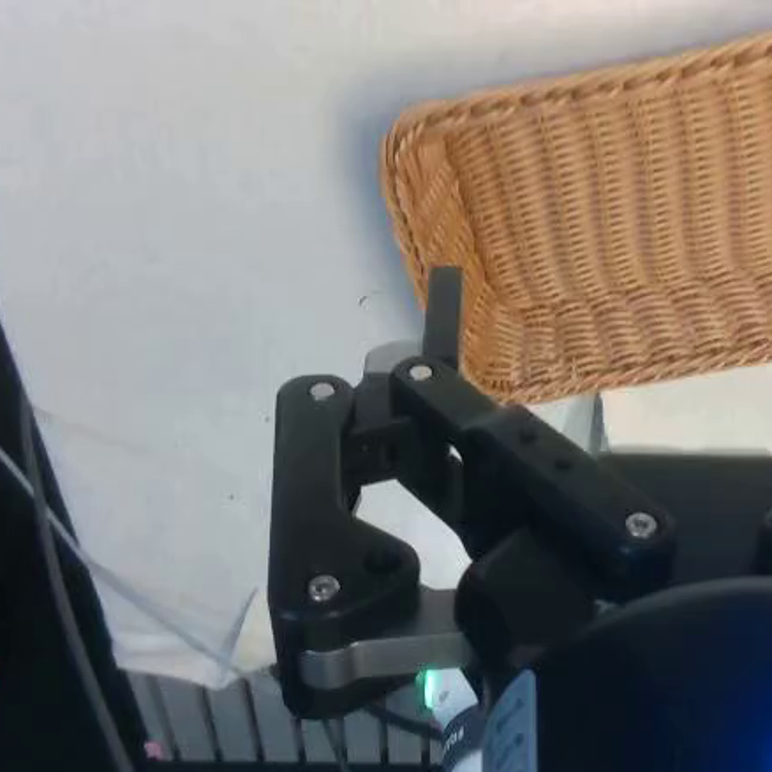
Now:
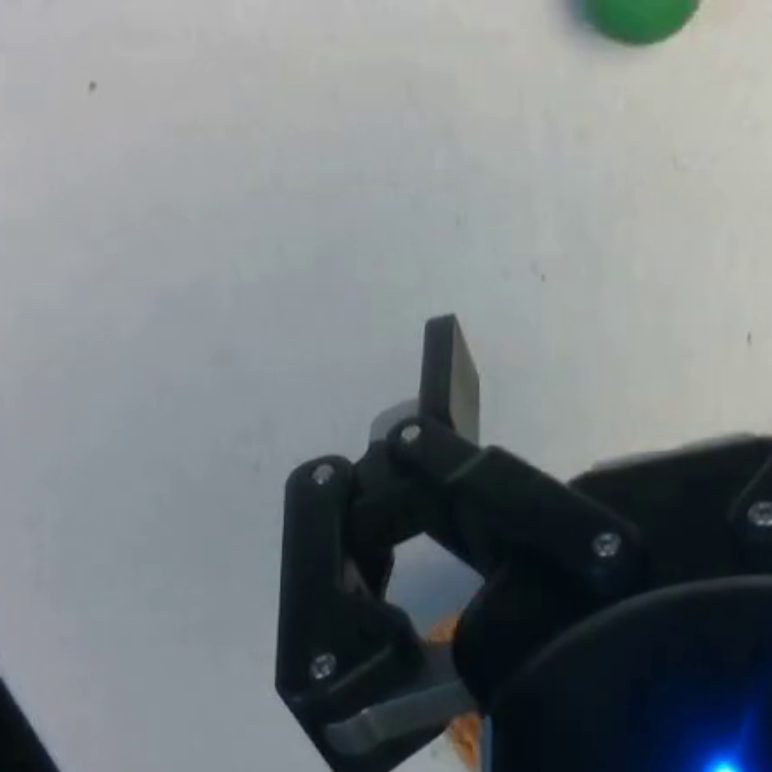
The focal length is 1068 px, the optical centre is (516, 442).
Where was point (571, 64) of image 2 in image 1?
out of view
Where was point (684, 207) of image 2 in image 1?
out of view
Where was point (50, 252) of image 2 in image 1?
out of view
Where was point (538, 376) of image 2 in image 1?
out of view
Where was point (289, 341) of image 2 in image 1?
out of view
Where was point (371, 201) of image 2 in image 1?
out of view
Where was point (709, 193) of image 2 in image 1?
out of view
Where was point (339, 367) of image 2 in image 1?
out of view
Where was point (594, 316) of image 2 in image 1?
out of view
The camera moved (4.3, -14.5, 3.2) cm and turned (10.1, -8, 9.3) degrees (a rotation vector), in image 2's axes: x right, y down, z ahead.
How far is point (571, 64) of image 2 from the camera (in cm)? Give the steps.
Same point in image 1: out of view, so can't triangulate
Depth by eye ≈ 40.7 cm
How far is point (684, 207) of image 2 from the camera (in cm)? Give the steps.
Same point in image 1: out of view, so can't triangulate
Depth by eye ≈ 44.0 cm
